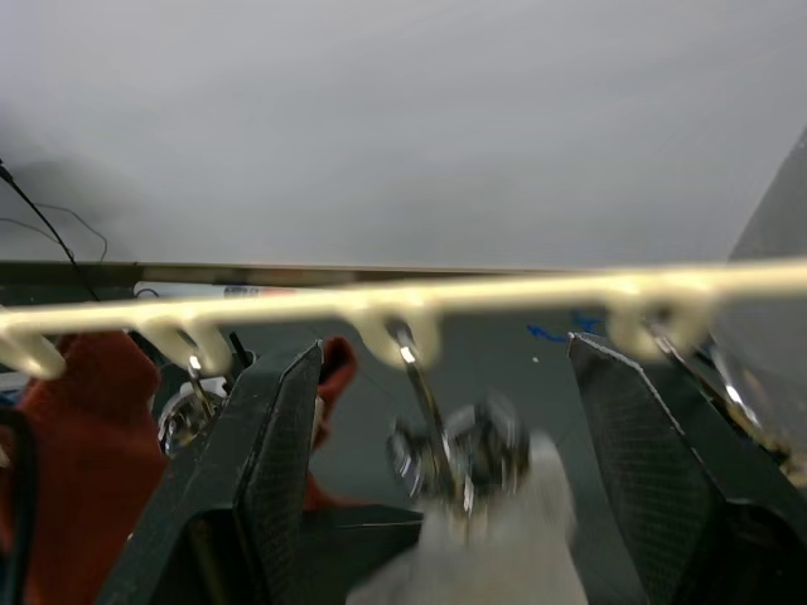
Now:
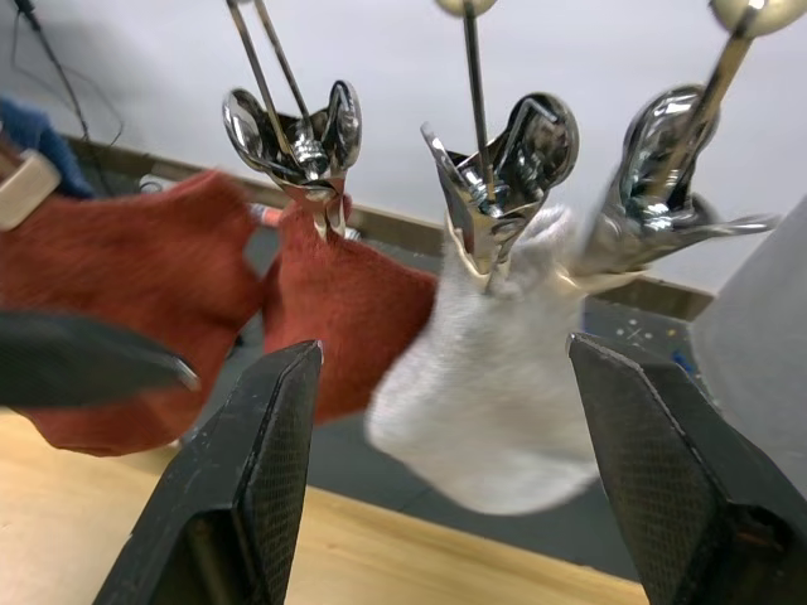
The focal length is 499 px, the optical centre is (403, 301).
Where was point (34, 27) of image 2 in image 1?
[5, 177]
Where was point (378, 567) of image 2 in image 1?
out of view
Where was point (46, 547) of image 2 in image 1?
out of view
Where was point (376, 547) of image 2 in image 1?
out of view
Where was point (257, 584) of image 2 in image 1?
on the gripper
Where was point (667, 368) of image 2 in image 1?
on the gripper
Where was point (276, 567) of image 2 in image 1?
on the gripper
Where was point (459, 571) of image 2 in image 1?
out of view
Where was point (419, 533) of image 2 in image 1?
out of view
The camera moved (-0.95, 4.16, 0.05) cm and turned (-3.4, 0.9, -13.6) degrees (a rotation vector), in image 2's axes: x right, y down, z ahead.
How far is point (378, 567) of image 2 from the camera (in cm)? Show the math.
Match in image 1: out of view, so can't triangulate
Depth by eye ≈ 30.9 cm
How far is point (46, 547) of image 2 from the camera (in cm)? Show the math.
Match in image 1: out of view, so can't triangulate
Depth by eye ≈ 30.6 cm
